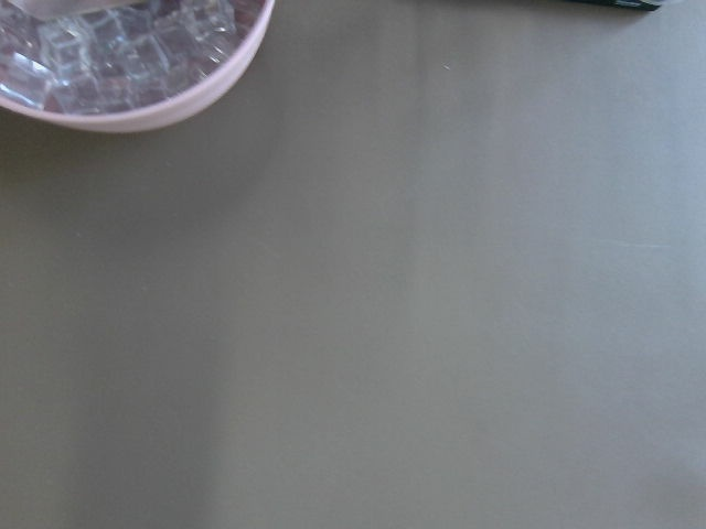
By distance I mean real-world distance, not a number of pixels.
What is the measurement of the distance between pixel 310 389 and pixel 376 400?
4.7cm

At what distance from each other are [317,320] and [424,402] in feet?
0.312

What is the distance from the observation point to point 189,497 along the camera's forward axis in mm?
338

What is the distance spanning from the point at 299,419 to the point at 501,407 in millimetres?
143

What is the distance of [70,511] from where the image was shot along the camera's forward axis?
33.0 centimetres

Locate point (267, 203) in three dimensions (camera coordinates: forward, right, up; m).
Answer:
(0.358, -0.061, 0.042)

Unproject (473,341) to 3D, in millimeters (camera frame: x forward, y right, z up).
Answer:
(365, 85, -56)

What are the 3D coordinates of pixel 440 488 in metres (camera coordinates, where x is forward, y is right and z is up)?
(0.355, 0.060, -0.158)

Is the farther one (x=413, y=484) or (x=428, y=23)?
(x=428, y=23)

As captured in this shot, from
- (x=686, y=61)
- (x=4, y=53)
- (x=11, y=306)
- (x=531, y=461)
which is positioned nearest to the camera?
(x=4, y=53)

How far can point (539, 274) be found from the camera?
1.227 feet

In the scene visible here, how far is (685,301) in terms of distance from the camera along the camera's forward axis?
15.10 inches

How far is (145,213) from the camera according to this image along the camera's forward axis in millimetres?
349

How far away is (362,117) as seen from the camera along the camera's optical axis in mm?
370

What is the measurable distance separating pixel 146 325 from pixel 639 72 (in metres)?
0.411

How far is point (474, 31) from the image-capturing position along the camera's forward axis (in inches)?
15.08

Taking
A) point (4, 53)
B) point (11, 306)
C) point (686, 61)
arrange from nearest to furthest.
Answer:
1. point (4, 53)
2. point (11, 306)
3. point (686, 61)

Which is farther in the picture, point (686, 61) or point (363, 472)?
point (686, 61)

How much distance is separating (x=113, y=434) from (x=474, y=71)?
1.184 feet

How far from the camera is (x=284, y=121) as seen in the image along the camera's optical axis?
0.364m

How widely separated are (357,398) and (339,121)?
0.197 m

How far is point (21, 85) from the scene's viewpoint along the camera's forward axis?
287mm
